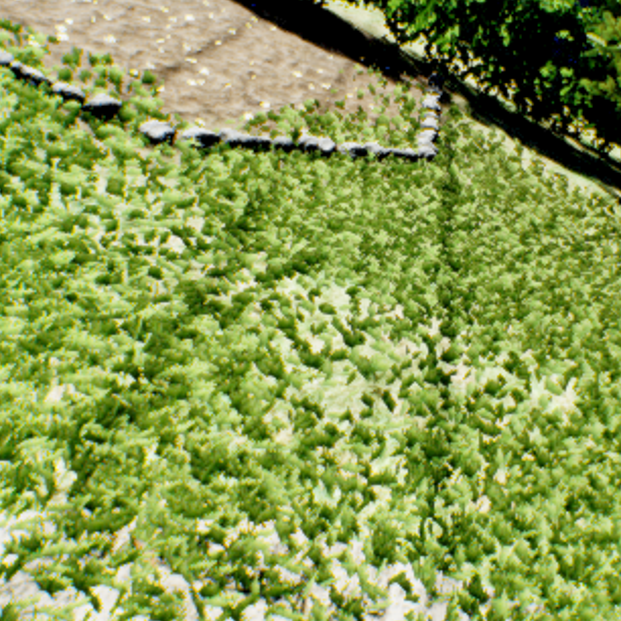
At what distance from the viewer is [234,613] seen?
95.1 inches

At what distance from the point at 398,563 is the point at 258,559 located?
0.62m

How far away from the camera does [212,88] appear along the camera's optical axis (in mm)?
5836

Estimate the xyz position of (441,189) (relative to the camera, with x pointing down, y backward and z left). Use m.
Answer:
(-1.13, -5.83, -1.24)

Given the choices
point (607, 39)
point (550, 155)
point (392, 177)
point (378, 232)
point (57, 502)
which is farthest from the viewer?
point (550, 155)

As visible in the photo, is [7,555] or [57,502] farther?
[57,502]

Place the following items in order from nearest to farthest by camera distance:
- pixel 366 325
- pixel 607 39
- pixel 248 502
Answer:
pixel 248 502
pixel 366 325
pixel 607 39

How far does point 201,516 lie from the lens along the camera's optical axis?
2.66m

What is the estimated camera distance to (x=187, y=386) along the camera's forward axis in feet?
10.1

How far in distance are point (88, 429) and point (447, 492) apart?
5.18 ft

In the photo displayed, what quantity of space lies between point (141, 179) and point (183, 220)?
1.47 feet

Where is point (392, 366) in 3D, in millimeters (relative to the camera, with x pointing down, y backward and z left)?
(302, -3700, -492)

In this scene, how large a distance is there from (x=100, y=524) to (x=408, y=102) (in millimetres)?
6379

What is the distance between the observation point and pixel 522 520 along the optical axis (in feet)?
10.2

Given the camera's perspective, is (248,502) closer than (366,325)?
Yes

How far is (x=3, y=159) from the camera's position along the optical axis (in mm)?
3937

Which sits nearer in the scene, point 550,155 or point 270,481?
point 270,481

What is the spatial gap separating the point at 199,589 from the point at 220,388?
0.92 m

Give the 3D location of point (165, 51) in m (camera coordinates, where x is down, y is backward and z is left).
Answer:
(-2.40, -6.07, 1.28)

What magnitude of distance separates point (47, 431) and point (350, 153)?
3771 millimetres

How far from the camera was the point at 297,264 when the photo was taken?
412 centimetres

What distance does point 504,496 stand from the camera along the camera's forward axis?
127 inches

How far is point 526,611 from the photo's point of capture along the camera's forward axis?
2810mm
